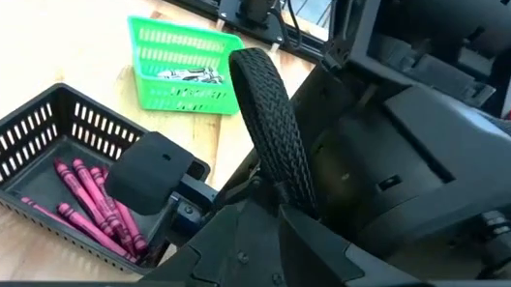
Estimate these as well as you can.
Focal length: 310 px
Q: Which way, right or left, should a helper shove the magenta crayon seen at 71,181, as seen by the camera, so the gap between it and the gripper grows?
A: Left.
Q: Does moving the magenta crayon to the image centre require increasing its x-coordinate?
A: Yes.
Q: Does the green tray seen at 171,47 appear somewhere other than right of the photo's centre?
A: Yes.
